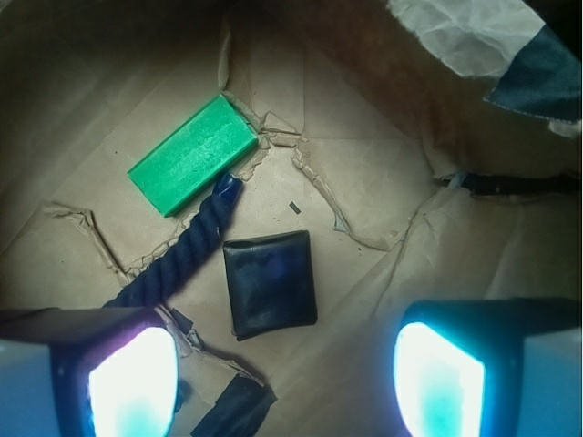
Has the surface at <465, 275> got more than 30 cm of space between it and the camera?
No
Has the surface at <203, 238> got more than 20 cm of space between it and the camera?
No
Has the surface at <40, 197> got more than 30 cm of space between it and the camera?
No
